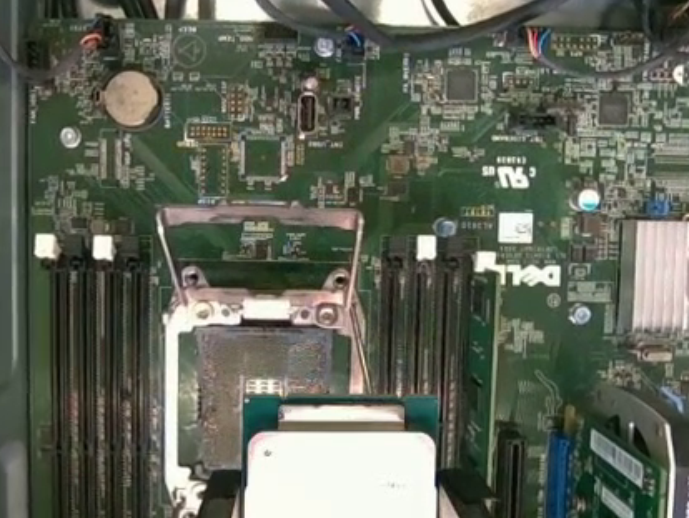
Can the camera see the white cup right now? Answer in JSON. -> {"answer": false}
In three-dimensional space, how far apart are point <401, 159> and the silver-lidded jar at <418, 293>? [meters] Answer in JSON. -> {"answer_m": null}
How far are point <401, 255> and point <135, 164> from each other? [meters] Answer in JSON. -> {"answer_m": 0.107}
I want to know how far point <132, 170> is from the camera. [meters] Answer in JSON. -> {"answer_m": 0.246}
